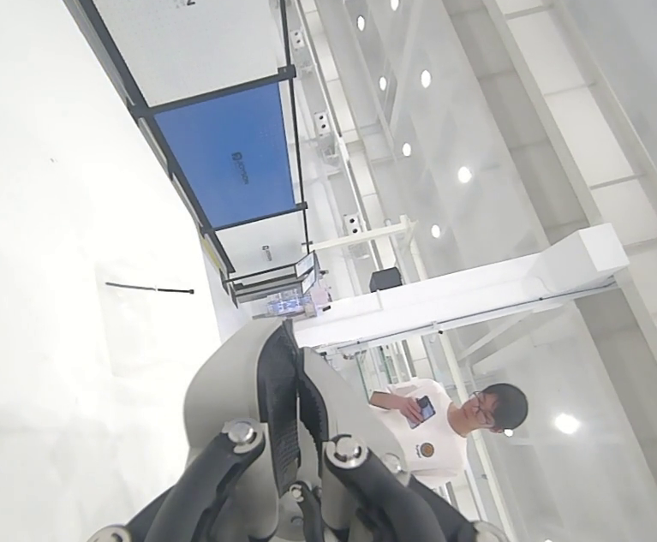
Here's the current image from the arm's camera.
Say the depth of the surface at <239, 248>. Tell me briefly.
Roughly 3.16 meters from the viewpoint.

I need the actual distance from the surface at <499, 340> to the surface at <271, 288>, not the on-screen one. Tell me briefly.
2.61 meters or so.

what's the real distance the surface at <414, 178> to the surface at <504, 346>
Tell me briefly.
Straight line: 2.38 meters.

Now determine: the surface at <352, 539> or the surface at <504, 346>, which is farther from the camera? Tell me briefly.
That's the surface at <504, 346>.

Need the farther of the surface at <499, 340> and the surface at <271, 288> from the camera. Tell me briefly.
The surface at <499, 340>.

